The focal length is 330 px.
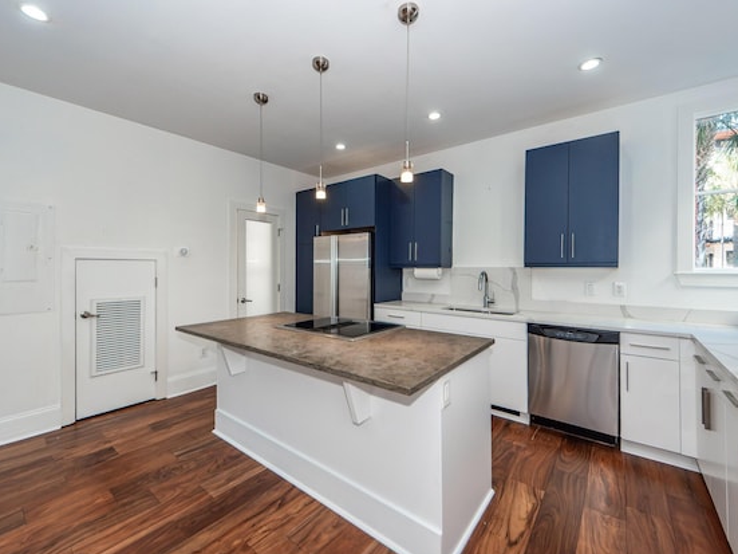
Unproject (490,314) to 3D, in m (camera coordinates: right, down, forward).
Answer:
(1.13, 0.35, 3.09)

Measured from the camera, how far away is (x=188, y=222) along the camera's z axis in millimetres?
3573

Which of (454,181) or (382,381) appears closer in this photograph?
(382,381)

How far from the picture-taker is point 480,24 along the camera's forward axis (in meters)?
1.90

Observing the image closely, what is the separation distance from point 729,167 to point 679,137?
402mm

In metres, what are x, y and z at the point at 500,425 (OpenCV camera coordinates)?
(1.14, 1.30, 2.90)

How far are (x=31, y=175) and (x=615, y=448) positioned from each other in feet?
16.6

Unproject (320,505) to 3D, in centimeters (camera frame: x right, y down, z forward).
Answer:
(-28, 132, 191)

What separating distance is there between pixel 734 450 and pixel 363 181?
3.49 meters

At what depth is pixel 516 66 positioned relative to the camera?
230 centimetres

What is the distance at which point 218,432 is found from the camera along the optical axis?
2.68 meters

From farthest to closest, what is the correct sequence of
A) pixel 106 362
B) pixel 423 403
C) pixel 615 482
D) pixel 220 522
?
1. pixel 106 362
2. pixel 615 482
3. pixel 220 522
4. pixel 423 403

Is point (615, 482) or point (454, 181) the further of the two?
point (454, 181)

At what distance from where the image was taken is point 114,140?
3.05 m

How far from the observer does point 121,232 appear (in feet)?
10.2

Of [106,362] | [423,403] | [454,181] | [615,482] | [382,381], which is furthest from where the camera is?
[454,181]

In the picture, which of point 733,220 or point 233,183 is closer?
point 733,220

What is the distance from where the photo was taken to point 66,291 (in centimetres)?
280

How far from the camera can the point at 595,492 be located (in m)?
2.02

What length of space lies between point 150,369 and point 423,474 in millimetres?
3083

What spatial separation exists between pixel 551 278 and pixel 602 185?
36.4 inches

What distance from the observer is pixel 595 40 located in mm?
2042

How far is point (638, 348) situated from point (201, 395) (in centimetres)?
398
